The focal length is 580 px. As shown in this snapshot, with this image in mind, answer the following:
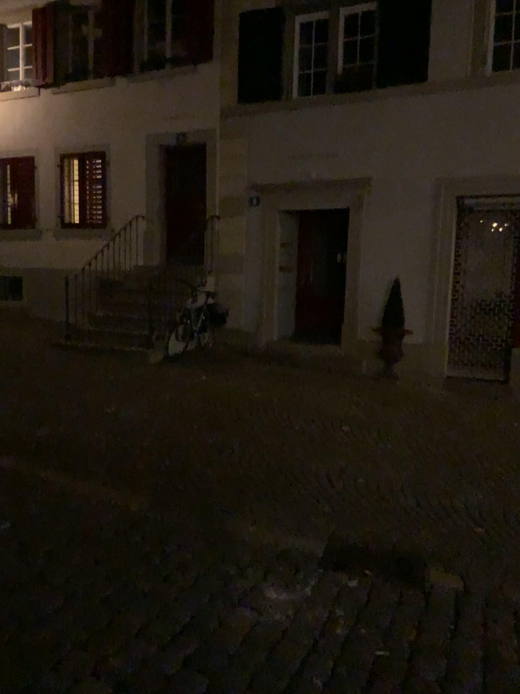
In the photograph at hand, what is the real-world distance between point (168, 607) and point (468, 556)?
1840 millimetres

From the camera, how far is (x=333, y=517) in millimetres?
3701

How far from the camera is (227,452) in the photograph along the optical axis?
478 centimetres

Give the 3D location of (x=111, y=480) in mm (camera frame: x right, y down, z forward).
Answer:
(-1015, 963, 3957)

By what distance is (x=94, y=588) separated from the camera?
257 centimetres

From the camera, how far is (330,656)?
7.46 ft

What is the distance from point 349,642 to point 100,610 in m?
1.05

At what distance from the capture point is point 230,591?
106 inches

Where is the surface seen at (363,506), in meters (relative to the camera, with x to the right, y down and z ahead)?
(0.71, 1.14, 3.93)

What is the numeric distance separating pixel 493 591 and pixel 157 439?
291 cm

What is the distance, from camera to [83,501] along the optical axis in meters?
3.55

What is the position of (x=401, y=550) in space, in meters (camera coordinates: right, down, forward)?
(0.82, 1.22, 3.34)

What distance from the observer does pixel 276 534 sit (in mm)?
3367

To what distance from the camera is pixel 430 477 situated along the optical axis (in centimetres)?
460

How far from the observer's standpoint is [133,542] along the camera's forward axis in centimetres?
307
